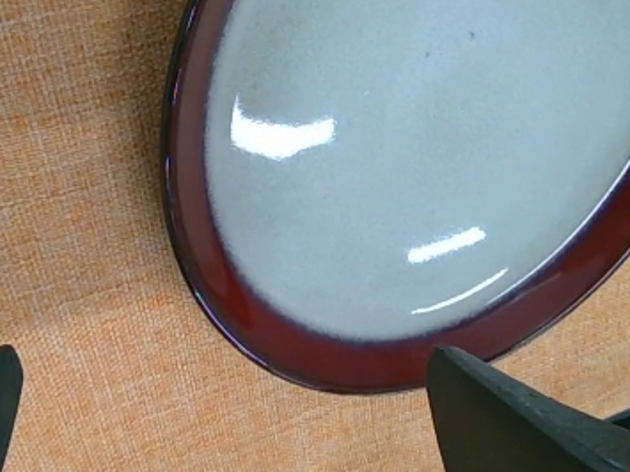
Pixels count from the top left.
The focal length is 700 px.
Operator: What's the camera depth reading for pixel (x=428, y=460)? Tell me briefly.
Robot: It's roughly 30.3 centimeters from the lens.
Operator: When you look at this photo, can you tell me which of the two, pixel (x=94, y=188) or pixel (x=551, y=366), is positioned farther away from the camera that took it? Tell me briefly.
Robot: Pixel (x=551, y=366) lies farther out.
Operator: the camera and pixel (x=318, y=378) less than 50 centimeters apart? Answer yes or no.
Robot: yes
